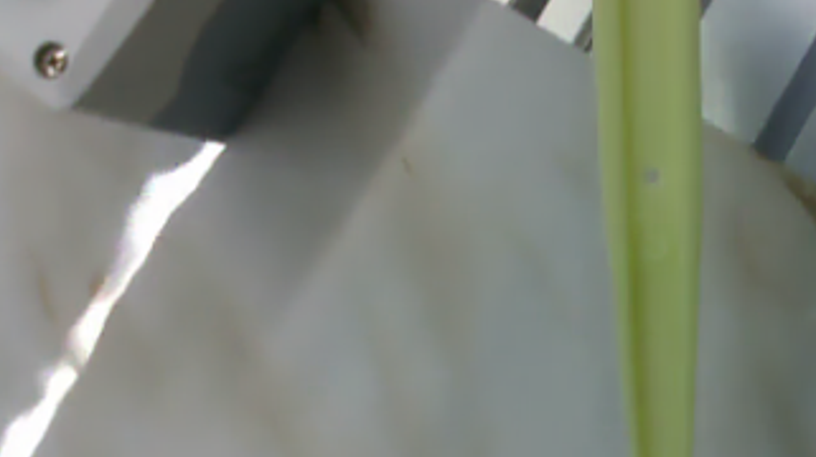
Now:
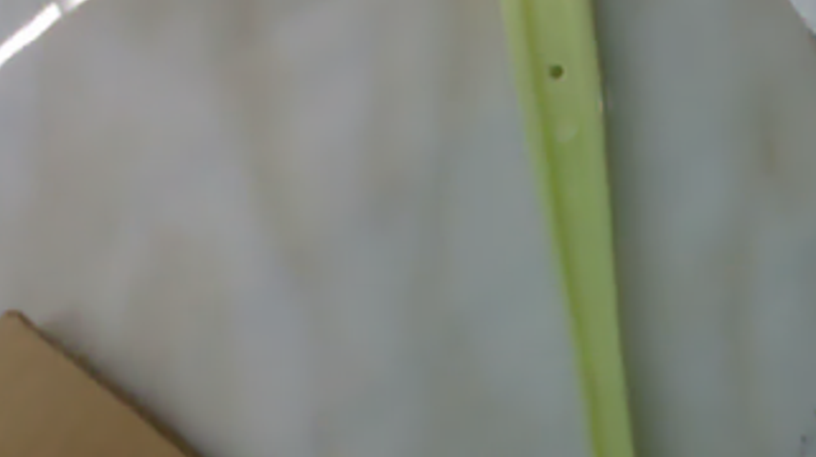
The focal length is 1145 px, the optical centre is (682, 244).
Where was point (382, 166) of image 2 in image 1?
[412, 422]
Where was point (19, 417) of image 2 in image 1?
out of view
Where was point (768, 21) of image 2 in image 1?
[705, 152]
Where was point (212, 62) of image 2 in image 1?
[224, 391]
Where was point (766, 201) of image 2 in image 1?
[770, 313]
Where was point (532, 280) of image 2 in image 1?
out of view
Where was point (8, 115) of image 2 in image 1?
out of view
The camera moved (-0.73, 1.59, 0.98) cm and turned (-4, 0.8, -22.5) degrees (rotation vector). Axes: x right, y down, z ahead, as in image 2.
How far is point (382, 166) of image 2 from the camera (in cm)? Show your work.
In image 1: (412, 422)
Lens distortion: small
Without the rotation = (412, 422) rotated by (4, -0.8, 22.5) degrees = (365, 224)
Disparity in y = 224 - 166 = 58 px
Pixels from centre = 224 - 244 = -20 px
Depth = (focal length · move down - pixels from centre · move ahead) / disparity = (1145 · 1.59 - (-20) · 0.98) / 58 = (1820.55 - (-19.6)) / 58 = 1840.15 / 58 = 31.7 cm
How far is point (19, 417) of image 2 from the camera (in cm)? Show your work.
In image 1: out of view, so can't triangulate
Estimated depth ≈ 31.2 cm
